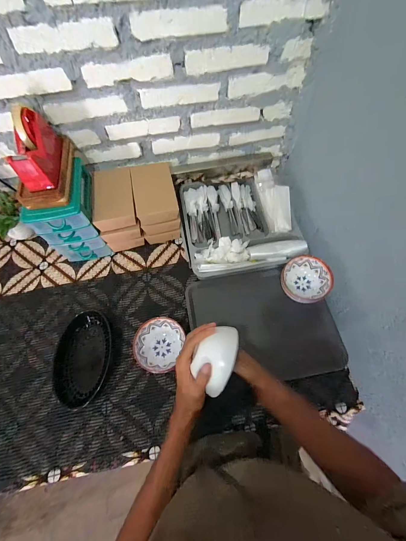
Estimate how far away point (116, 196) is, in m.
0.629
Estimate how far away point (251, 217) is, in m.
0.670
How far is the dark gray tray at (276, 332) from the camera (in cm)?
61.7
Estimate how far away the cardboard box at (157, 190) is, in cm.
66.6
